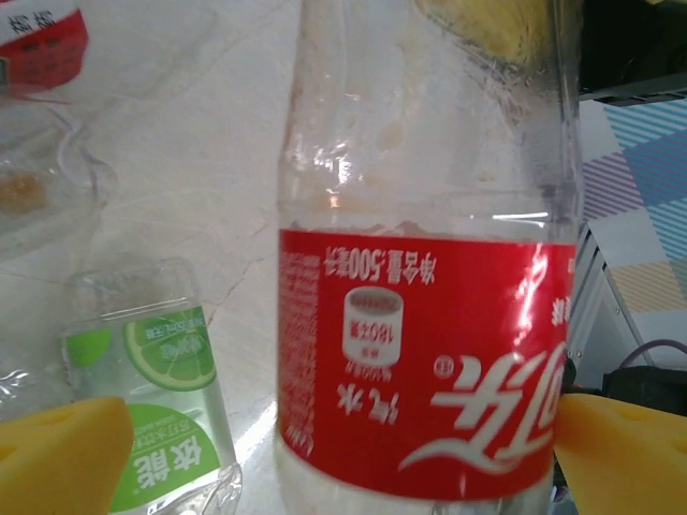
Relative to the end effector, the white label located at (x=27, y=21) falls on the left.
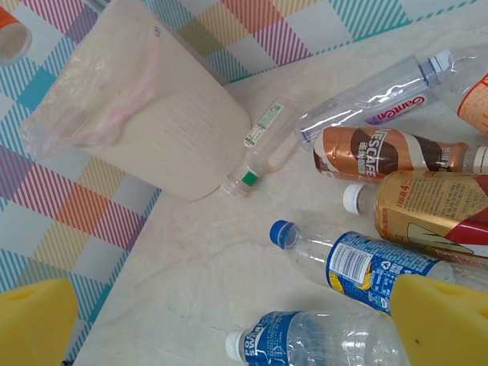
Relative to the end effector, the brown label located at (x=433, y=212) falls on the right.
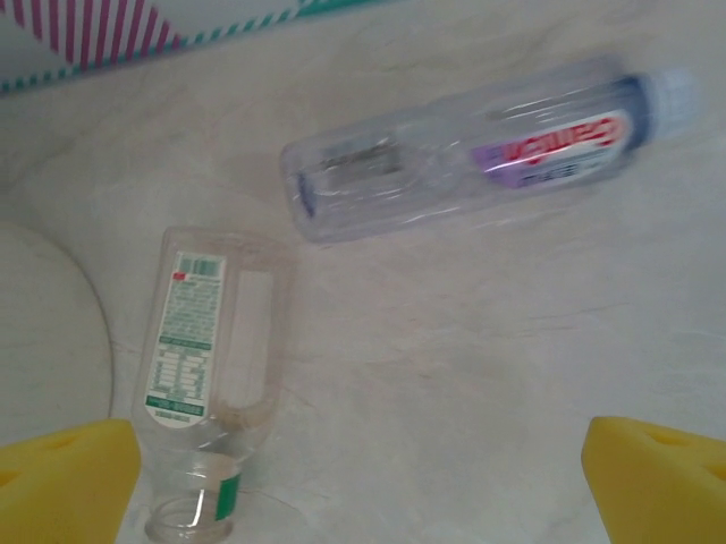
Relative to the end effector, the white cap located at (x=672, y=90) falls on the right.
